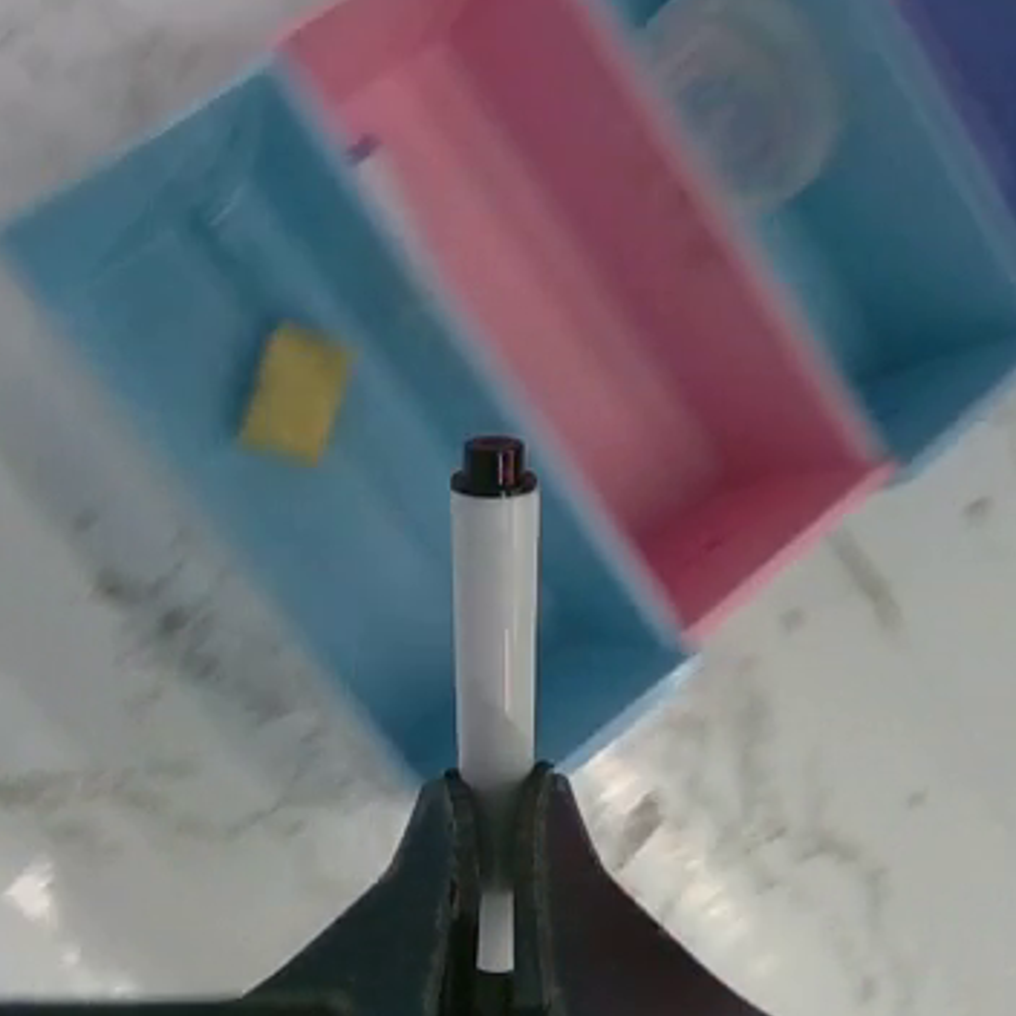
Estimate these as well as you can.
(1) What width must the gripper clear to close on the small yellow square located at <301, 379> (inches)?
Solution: 0.9 in.
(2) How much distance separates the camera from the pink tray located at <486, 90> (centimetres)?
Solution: 32.0 cm.
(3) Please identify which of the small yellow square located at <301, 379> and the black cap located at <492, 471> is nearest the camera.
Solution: The black cap.
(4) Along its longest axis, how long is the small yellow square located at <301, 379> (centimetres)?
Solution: 3.4 cm.
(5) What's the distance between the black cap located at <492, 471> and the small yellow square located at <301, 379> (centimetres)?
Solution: 19.3 cm.
